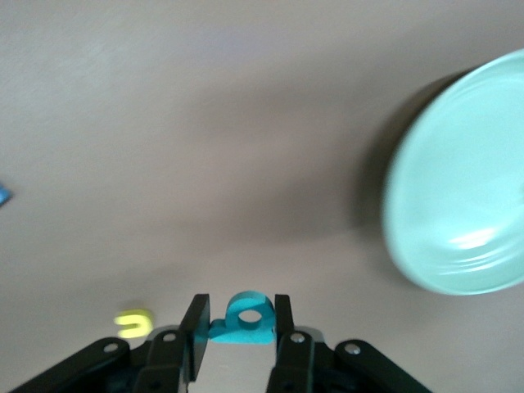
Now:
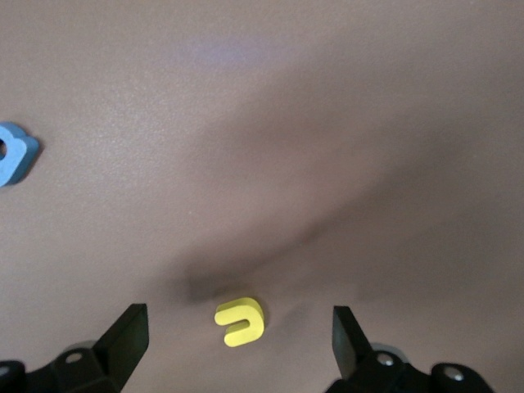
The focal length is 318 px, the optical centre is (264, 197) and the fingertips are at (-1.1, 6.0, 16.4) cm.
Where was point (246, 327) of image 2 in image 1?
[135, 328]
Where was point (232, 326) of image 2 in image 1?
[126, 326]
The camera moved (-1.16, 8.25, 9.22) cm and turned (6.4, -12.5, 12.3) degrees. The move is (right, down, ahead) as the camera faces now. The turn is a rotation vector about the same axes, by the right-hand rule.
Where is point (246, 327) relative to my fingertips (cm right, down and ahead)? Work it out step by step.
Match in image 1: (135, 328)
Lens distortion: small
With the camera's turn undone = (135, 328) rotated by (-6.4, 12.5, -12.3) degrees = (239, 381)
Parallax in y = 381 − 327 = 54 px
Pixels from centre = 381 − 197 = 184 px
Depth = (focal length × move down − pixels from centre × move ahead) / parallax = (318 × 8.25 − 184 × 9.22) / 54 = (2623.5 − 1696.48) / 54 = 927.02 / 54 = 17.2 cm
Right of the camera = (x − centre x) × depth / focal length = (246 − 264) × 17.2 / 318 = -1.0 cm
Down from the camera = (y − centre y) × depth / focal length = (327 − 197) × 17.2 / 318 = 7.0 cm
From the fingertips = (right, down, depth) − fingertips = (-1.0, 7.0, 17.2) − (-1.1, 6.0, 16.4) = (0.1, 1.0, 0.8) cm
Would the fingertips close on that exact spot? maybe
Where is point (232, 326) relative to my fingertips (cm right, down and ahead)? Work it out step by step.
Match in image 1: (126, 326)
Lens distortion: small
With the camera's turn undone = (126, 326) rotated by (-6.4, 12.5, -12.3) degrees = (230, 380)
Parallax in y = 380 − 326 = 54 px
Pixels from centre = 380 − 197 = 183 px
Depth = (focal length × move down − pixels from centre × move ahead) / parallax = (318 × 8.25 − 183 × 9.22) / 54 = (2623.5 − 1687.26) / 54 = 936.24 / 54 = 17.3 cm
Right of the camera = (x − centre x) × depth / focal length = (232 − 264) × 17.3 / 318 = -1.7 cm
Down from the camera = (y − centre y) × depth / focal length = (326 − 197) × 17.3 / 318 = 7.0 cm
From the fingertips = (right, down, depth) − fingertips = (-1.7, 7.0, 17.3) − (-1.1, 6.0, 16.4) = (-0.6, 1.0, 0.9) cm
Would the fingertips close on that exact spot? maybe
